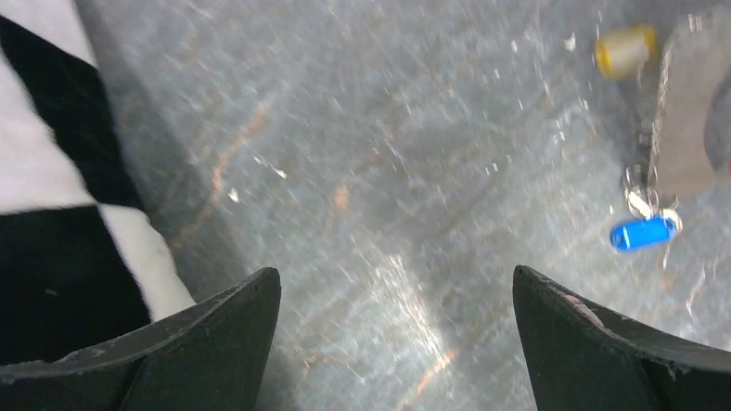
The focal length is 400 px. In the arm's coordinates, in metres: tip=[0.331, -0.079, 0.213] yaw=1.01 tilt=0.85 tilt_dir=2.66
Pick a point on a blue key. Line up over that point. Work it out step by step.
Blue key: pixel (637, 235)
Spot straight below the gripper: (417, 236)
Offset right in the picture ≈ 0.183 m
Offset up in the picture ≈ 0.002 m
Picture right, in the arm's axes = (cos(yaw), sin(yaw)) = (cos(1.01), sin(1.01)) = (0.532, 0.847)
Picture up, in the arm's axes = (-sin(yaw), cos(yaw)) = (-0.847, 0.532)
Move = offset right × picture right + offset up × picture up = 0.183 × (0.532, 0.847) + 0.002 × (-0.847, 0.532) = (0.096, 0.156) m
Target = tip + move = (0.331, -0.079) + (0.096, 0.156) = (0.427, 0.077) m
Length of the move = √(0.096² + 0.156²) = 0.183 m
Lined up before the move (within 0.02 m)? 0.183 ≥ 0.02, so no
